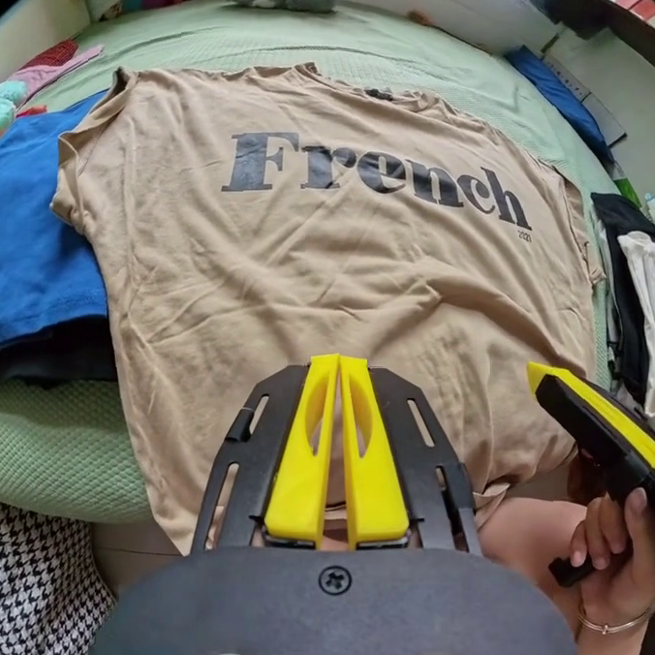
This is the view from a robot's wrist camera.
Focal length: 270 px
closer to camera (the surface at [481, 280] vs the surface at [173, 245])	The surface at [173, 245]
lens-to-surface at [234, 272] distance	22.0 centimetres
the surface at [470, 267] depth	26.5 centimetres
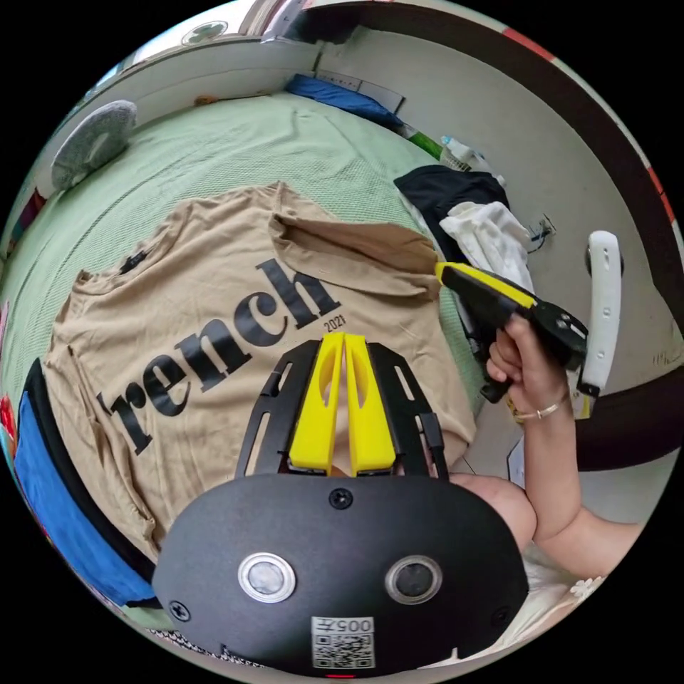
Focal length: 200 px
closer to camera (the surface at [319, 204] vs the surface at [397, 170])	The surface at [319, 204]
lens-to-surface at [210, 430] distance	16.5 centimetres
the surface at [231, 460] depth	16.6 centimetres
